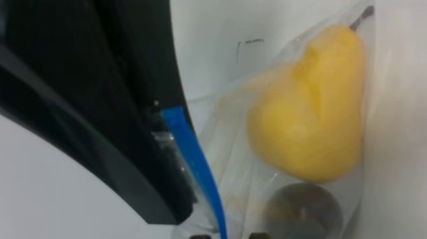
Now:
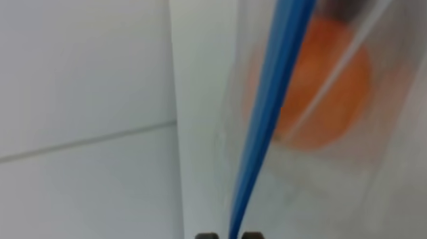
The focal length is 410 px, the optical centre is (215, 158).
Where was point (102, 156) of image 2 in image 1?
out of view
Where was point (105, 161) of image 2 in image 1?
out of view
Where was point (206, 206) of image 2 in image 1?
out of view
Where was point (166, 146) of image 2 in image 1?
out of view
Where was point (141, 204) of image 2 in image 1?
out of view
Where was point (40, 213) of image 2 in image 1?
out of view
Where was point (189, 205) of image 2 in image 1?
out of view
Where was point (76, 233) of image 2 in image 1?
out of view
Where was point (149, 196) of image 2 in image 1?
out of view
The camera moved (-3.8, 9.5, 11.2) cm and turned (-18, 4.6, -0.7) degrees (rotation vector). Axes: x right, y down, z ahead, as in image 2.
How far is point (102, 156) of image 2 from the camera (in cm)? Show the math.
Match in image 1: out of view, so can't triangulate
Depth ≈ 51.3 cm
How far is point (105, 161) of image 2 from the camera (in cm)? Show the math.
Match in image 1: out of view, so can't triangulate
Depth ≈ 51.8 cm
